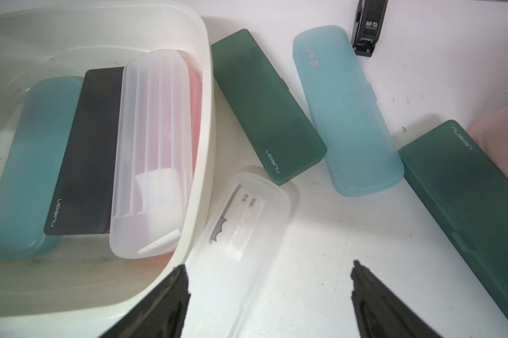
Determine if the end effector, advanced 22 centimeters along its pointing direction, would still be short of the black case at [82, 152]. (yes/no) No
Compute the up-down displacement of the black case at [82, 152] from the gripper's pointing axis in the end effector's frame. Up: 0.7 centimeters
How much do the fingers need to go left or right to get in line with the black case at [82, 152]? Left: 21.0 centimeters
